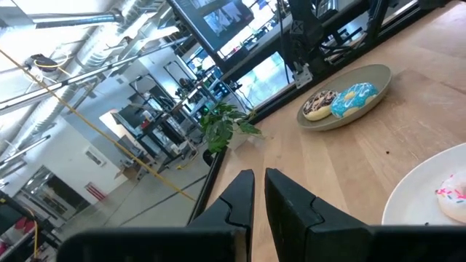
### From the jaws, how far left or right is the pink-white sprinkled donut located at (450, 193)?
6.9 inches right

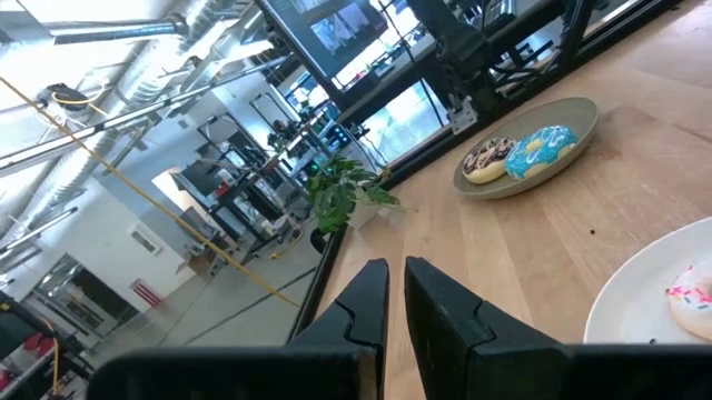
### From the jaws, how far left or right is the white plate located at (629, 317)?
6.3 inches right

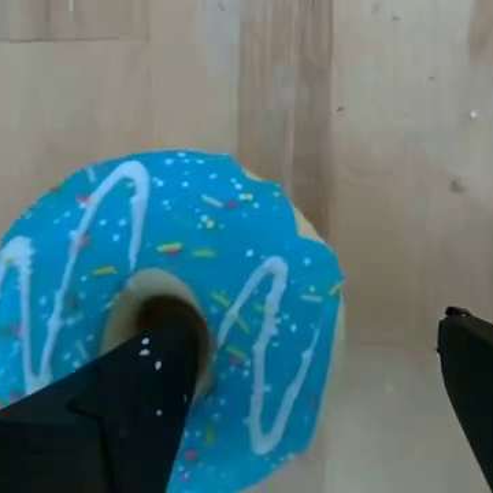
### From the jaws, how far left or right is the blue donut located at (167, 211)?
1.3 inches left

